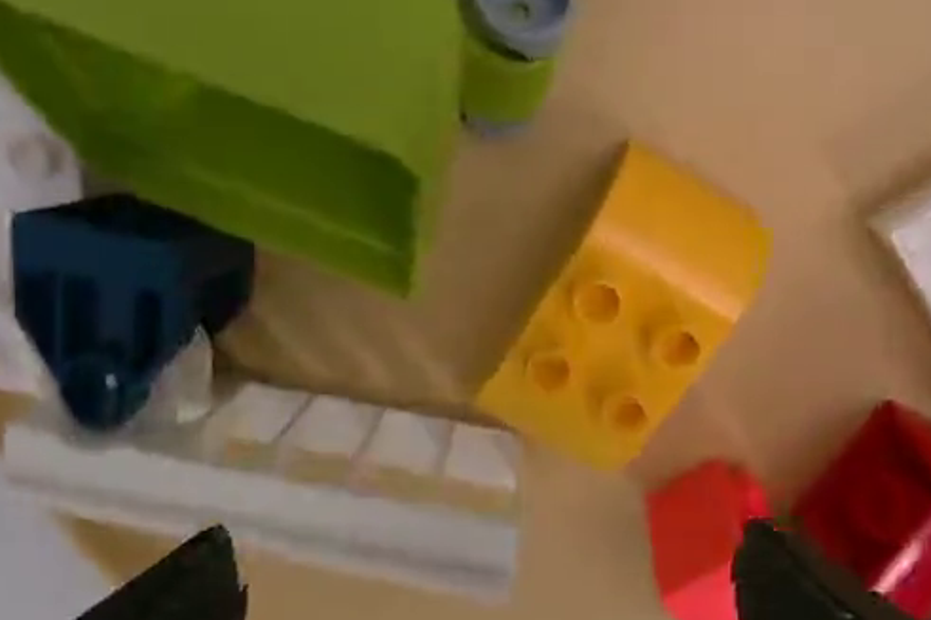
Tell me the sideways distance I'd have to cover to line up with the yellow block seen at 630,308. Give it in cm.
2.5 right
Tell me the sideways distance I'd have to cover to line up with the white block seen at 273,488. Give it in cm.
3.8 left
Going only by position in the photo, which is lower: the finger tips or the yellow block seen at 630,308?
the finger tips
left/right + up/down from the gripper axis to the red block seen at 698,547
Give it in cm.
4.2 right, 3.7 down
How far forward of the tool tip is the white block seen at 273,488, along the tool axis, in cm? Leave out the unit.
3.3
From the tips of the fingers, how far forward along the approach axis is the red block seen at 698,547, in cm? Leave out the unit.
4.0
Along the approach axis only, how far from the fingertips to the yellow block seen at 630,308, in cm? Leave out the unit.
4.7
